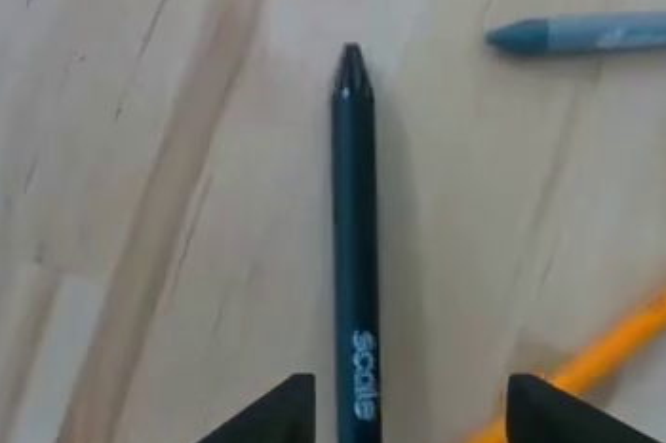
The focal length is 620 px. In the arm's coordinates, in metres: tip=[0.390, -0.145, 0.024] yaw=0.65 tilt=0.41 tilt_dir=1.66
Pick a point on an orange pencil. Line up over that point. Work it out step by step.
Orange pencil: pixel (649, 308)
Going straight down, the gripper lands at: (382, 383)
Gap right in the image: about 0.072 m
Gap up in the image: about 0.016 m
Image right, in the arm's axes = (cos(yaw), sin(yaw)) = (cos(0.65), sin(0.65)) = (0.796, 0.605)
Image up, in the arm's axes = (-sin(yaw), cos(yaw)) = (-0.605, 0.796)
Move = gap right * image right + gap up * image up = 0.072 * (0.796, 0.605) + 0.016 * (-0.605, 0.796) = (0.048, 0.056) m
New position = tip + move = (0.390, -0.145) + (0.048, 0.056) = (0.438, -0.089) m
Distance to move = sqrt(0.048^2 + 0.056^2) = 0.074 m
Lined up before the move (within 0.02 m)? 0.074 >= 0.02, so no
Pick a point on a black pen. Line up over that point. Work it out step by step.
Black pen: pixel (358, 312)
Going straight down, the gripper lands at: (382, 383)
Gap right in the image: about -0.006 m
Gap up in the image: about 0.016 m
Image right, in the arm's axes = (cos(yaw), sin(yaw)) = (cos(0.65), sin(0.65)) = (0.796, 0.605)
Image up, in the arm's axes = (-sin(yaw), cos(yaw)) = (-0.605, 0.796)
Move = gap right * image right + gap up * image up = -0.006 * (0.796, 0.605) + 0.016 * (-0.605, 0.796) = (-0.014, 0.009) m
New position = tip + move = (0.390, -0.145) + (-0.014, 0.009) = (0.376, -0.136) m
Distance to move = sqrt((-0.014)^2 + 0.009^2) = 0.017 m
Lined up before the move (within 0.02 m)? 0.017 < 0.02, so yes
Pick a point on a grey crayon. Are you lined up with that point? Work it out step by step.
Grey crayon: pixel (644, 31)
Going straight down, the gripper lands at: (382, 383)
Gap right in the image: about 0.068 m
Gap up in the image: about 0.086 m
Image right, in the arm's axes = (cos(yaw), sin(yaw)) = (cos(0.65), sin(0.65)) = (0.796, 0.605)
Image up, in the arm's axes = (-sin(yaw), cos(yaw)) = (-0.605, 0.796)
Move = gap right * image right + gap up * image up = 0.068 * (0.796, 0.605) + 0.086 * (-0.605, 0.796) = (0.002, 0.110) m
New position = tip + move = (0.390, -0.145) + (0.002, 0.110) = (0.392, -0.035) m
Distance to move = sqrt(0.002^2 + 0.110^2) = 0.110 m
Lined up (within 0.02 m)? 0.110 >= 0.02, so no
